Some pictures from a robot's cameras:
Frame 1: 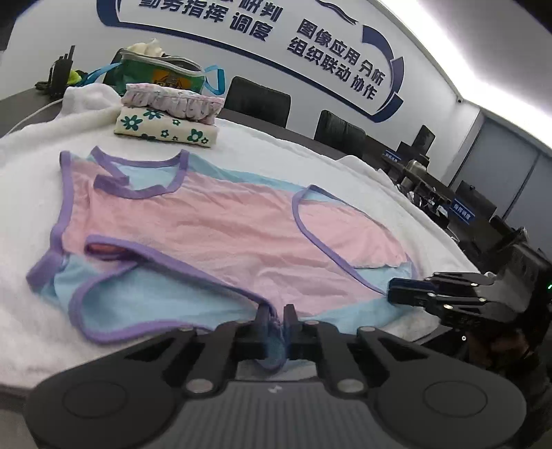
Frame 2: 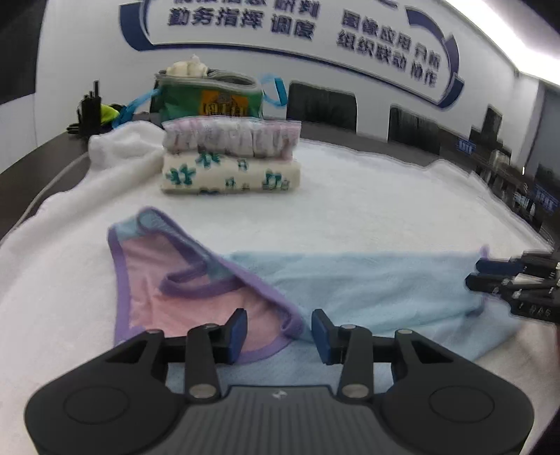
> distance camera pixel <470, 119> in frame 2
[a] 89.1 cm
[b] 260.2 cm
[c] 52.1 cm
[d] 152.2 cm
[b] 260.2 cm
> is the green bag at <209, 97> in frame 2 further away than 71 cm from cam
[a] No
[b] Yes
[a] No
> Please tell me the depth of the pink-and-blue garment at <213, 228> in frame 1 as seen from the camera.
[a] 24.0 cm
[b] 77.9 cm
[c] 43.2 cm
[a] 24.0 cm
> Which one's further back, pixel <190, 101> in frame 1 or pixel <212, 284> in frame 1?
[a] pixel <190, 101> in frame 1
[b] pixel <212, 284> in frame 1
[a] pixel <190, 101> in frame 1
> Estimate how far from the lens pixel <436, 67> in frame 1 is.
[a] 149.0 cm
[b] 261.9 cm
[b] 261.9 cm
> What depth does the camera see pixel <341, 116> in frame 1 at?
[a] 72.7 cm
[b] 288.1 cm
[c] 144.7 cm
[b] 288.1 cm
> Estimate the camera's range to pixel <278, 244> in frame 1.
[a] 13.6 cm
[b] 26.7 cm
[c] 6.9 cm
[b] 26.7 cm
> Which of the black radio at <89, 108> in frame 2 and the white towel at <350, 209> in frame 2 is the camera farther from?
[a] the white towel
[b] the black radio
[b] the black radio
